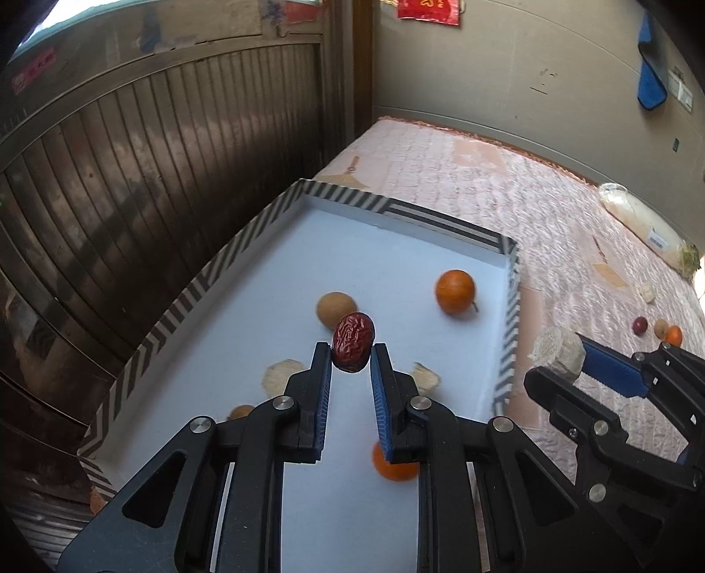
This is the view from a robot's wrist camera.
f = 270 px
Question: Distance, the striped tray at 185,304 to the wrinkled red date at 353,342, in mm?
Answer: 137 millimeters

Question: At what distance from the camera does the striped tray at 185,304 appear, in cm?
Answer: 17.6 centimeters

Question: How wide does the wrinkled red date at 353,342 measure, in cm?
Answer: 1.8 centimeters

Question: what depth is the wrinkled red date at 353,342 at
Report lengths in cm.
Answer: 11.9 centimeters

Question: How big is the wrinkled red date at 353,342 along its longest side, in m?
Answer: 0.028 meters

